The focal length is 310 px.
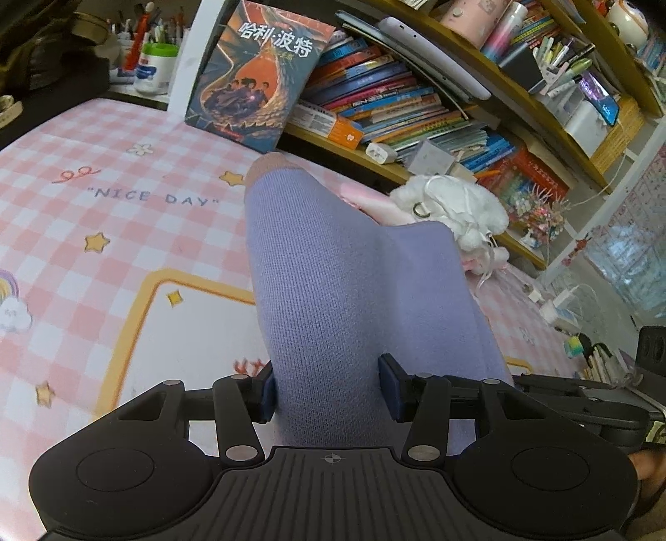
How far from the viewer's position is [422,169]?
0.575 m

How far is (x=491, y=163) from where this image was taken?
1.885ft

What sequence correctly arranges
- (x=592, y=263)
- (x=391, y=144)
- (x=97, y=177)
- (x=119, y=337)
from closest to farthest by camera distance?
(x=119, y=337) < (x=97, y=177) < (x=391, y=144) < (x=592, y=263)

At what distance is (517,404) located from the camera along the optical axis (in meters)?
0.078

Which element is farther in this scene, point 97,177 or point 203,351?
point 97,177

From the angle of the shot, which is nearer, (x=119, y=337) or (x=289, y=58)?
(x=119, y=337)

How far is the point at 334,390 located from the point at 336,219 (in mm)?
87

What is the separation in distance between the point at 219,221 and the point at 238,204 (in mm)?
43

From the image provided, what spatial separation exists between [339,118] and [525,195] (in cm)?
45.7

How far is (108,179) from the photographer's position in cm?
26.2

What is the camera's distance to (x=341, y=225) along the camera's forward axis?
0.162m

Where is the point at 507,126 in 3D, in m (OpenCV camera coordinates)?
(0.411, -0.380, 0.582)

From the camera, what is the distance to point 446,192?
1.181 feet

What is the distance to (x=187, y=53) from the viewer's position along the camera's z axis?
13.79 inches

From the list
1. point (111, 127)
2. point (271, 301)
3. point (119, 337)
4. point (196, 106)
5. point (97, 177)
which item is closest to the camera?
point (271, 301)

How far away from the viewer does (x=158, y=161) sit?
320 mm

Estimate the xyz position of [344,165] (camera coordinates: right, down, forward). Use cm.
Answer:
(1.9, -22.0, 53.5)

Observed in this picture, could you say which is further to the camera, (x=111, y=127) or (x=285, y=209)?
(x=111, y=127)

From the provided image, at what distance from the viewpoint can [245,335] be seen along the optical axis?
0.751ft

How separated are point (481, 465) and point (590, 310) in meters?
0.758

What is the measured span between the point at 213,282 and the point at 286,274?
136mm

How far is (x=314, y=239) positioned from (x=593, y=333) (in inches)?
34.94

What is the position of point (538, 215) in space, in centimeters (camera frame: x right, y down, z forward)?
(48.8, -17.0, 61.2)
